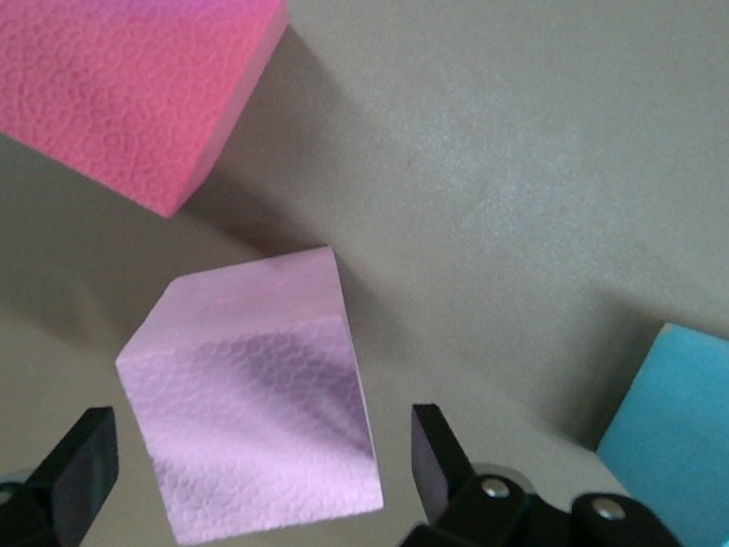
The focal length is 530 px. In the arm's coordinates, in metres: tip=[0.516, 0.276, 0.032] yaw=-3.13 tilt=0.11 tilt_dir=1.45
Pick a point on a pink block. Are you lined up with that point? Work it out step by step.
Pink block: pixel (256, 420)
Where the gripper would land: (265, 414)
Gap right in the image ≈ 0.001 m
Gap up in the image ≈ 0.017 m
Image right, in the arm's axes = (cos(yaw), sin(yaw)) = (cos(-3.13), sin(-3.13)) = (-1.000, -0.012)
Image up, in the arm's axes = (-sin(yaw), cos(yaw)) = (0.012, -1.000)
Move = gap right · image right + gap up · image up = 0.001 · (-1.000, -0.012) + 0.017 · (0.012, -1.000) = (-0.001, -0.017) m
Goal = tip + move = (0.516, 0.276) + (-0.001, -0.017) = (0.515, 0.259) m
Distance to move = √((-0.001)² + (-0.017)²) = 0.017 m
Lined up (within 0.02 m)? 0.017 < 0.02, so yes
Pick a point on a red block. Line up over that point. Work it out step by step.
Red block: pixel (114, 39)
Where the gripper would land: (265, 414)
Gap right in the image ≈ -0.028 m
Gap up in the image ≈ 0.108 m
Image right, in the arm's axes = (cos(yaw), sin(yaw)) = (cos(-3.13), sin(-3.13)) = (-1.000, -0.012)
Image up, in the arm's axes = (-sin(yaw), cos(yaw)) = (0.012, -1.000)
Move = gap right · image right + gap up · image up = -0.028 · (-1.000, -0.012) + 0.108 · (0.012, -1.000) = (0.029, -0.108) m
Goal = tip + move = (0.516, 0.276) + (0.029, -0.108) = (0.545, 0.168) m
Distance to move = √(0.029² + (-0.108)²) = 0.112 m
Lined up already (within 0.02 m)? 0.112 ≥ 0.02, so no
